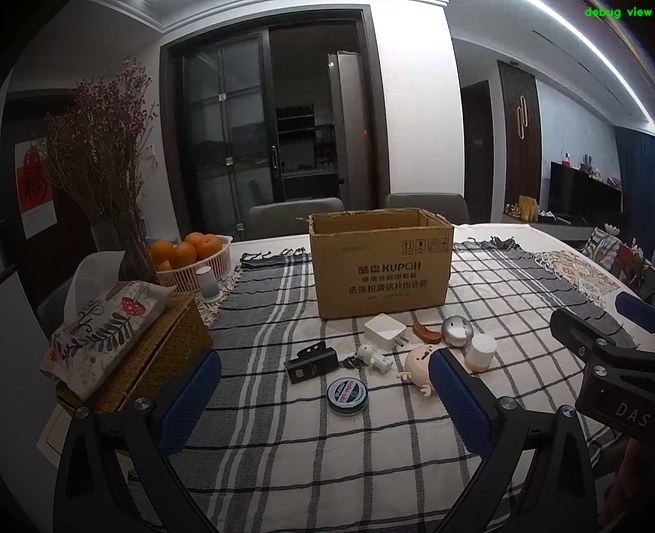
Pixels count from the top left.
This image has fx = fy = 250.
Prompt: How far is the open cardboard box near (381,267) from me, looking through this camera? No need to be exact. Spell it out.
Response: thirty-eight centimetres

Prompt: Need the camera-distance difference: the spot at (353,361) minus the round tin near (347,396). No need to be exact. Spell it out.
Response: seven centimetres

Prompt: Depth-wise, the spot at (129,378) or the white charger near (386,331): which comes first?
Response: the spot at (129,378)

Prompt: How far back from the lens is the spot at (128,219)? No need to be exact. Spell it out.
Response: thirty-seven centimetres

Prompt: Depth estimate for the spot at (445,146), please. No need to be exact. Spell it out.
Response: one hundred forty-four centimetres

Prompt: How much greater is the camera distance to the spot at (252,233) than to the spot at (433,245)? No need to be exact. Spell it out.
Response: fifty-two centimetres

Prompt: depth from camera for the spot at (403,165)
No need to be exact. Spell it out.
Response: one hundred fifty-two centimetres

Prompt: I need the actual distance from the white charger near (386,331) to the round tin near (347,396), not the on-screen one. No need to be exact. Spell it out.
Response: thirteen centimetres

